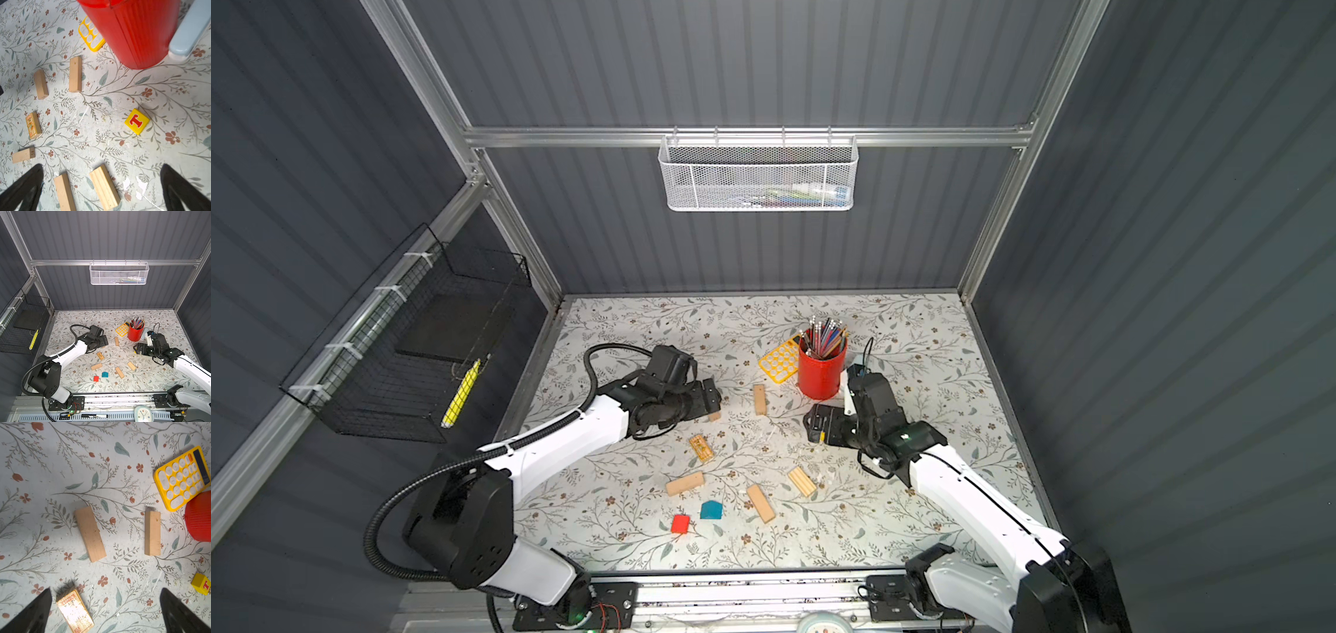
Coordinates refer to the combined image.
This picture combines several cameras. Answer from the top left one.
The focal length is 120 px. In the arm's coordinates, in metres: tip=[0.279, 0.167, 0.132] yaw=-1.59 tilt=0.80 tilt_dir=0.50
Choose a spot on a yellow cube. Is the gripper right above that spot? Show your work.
Yellow cube: at (137, 121)
Going straight down, the gripper lands at: (133, 148)
Gap right in the picture ≈ 0.013 m
Gap up in the picture ≈ 0.041 m
Picture right, in the arm's axes = (cos(yaw), sin(yaw)) = (cos(-1.59), sin(-1.59)) = (-0.019, -1.000)
Picture up, in the arm's axes = (-sin(yaw), cos(yaw)) = (1.000, -0.019)
Move = gap right × picture right + gap up × picture up = 0.013 × (-0.019, -1.000) + 0.041 × (1.000, -0.019) = (0.041, -0.014) m
Target = tip + move = (0.279, 0.167) + (0.041, -0.014) = (0.320, 0.153) m
Length of the move = √(0.041² + (-0.014)²) = 0.043 m
Lined up (within 0.02 m)? 0.043 ≥ 0.02, so no
